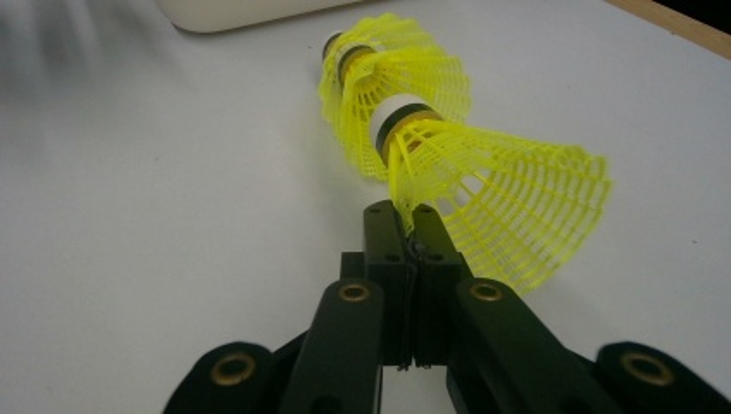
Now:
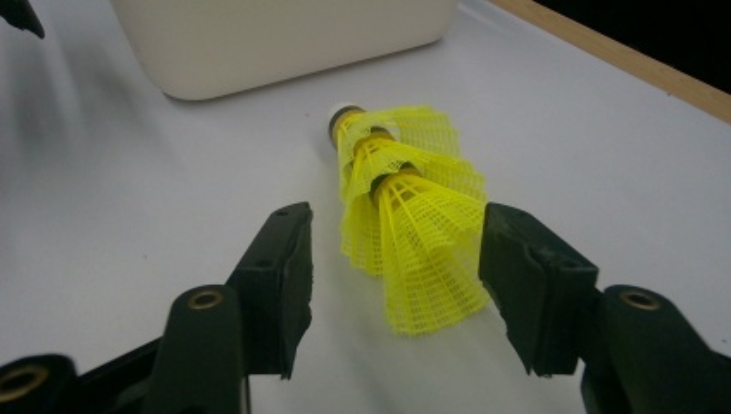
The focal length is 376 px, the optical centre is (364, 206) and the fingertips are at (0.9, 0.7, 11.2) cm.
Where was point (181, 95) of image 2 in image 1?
[192, 28]
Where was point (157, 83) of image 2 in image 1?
[169, 15]
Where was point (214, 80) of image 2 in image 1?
[222, 11]
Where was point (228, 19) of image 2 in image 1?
out of view
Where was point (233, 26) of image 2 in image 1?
out of view
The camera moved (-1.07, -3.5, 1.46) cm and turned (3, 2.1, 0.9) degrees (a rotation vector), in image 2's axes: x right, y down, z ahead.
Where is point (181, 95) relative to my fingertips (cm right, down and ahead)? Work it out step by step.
In image 1: (192, 28)
Lens distortion: small
Corrected for the turn = (192, 28) rotated by (-3, -2.1, -0.9) degrees = (177, 51)
Disparity in y = 51 - 95 = -44 px
Pixels from centre = 51 - 206 = -155 px
Depth = (focal length × move down - pixels from centre × move ahead) / disparity = (376 × (-3.5) - (-155) × 1.46) / (-44) = (-1316 - (-226.3)) / (-44) = -1089.7 / (-44) = 24.8 cm
Right of the camera ≈ -12.2 cm
Down from the camera ≈ -7.4 cm
Offset = (right, down, depth) - fingertips = (-12.2, -7.4, 24.8) - (0.9, 0.7, 11.2) = (-13.1, -8.1, 13.6) cm
Would the fingertips close on that exact spot? no
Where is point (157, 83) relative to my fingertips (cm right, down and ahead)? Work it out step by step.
In image 1: (169, 15)
Lens distortion: small
Corrected for the turn = (169, 15) rotated by (-3, -2.1, -0.9) degrees = (153, 39)
Disparity in y = 39 - 83 = -44 px
Pixels from centre = 39 - 206 = -167 px
Depth = (focal length × move down - pixels from centre × move ahead) / disparity = (376 × (-3.5) - (-167) × 1.46) / (-44) = (-1316 - (-243.82)) / (-44) = -1072.18 / (-44) = 24.4 cm
Right of the camera = (x - centre x) × depth / focal length = (157 - 364) × 24.4 / 376 = -13.4 cm
Down from the camera = (y - centre y) × depth / focal length = (83 - 206) × 24.4 / 376 = -8.0 cm
Offset = (right, down, depth) - fingertips = (-13.4, -8.0, 24.4) - (0.9, 0.7, 11.2) = (-14.3, -8.7, 13.2) cm
Would the fingertips close on that exact spot? no
